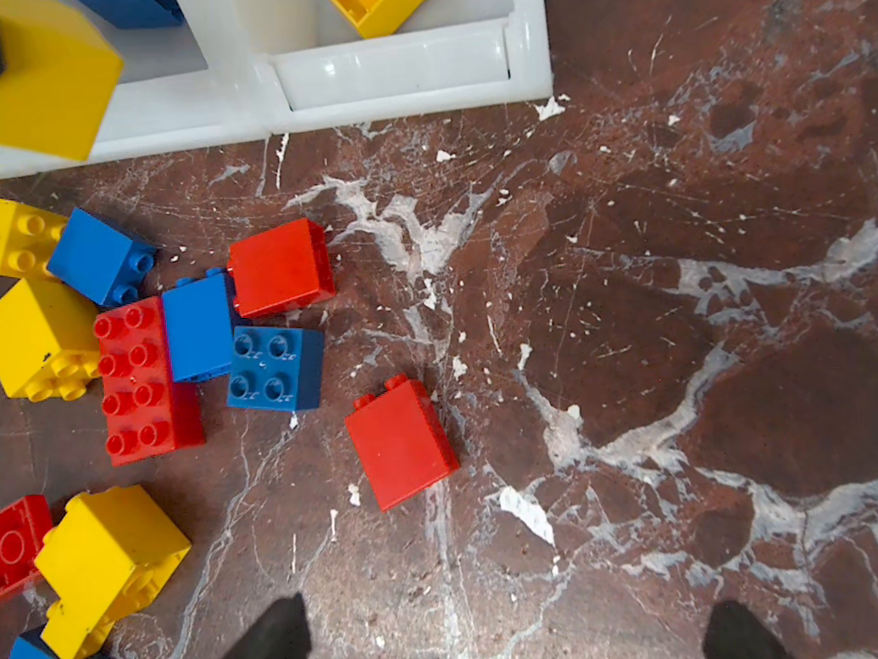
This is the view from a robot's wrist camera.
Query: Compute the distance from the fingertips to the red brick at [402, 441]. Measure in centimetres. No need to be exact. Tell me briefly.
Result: Approximately 14 centimetres.
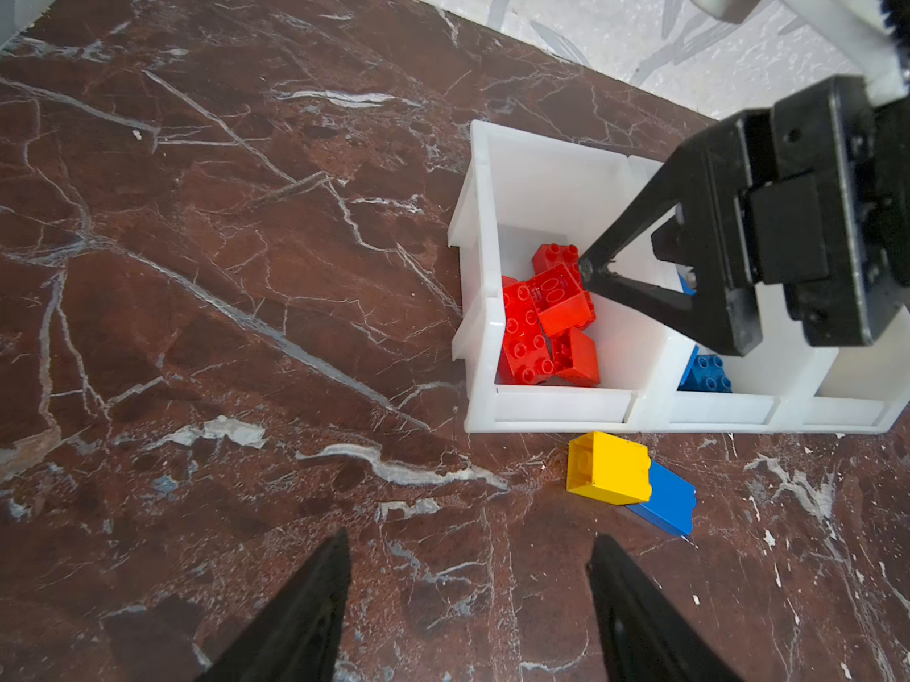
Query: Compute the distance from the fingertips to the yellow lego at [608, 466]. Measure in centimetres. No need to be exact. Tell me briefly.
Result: Approximately 16 centimetres.
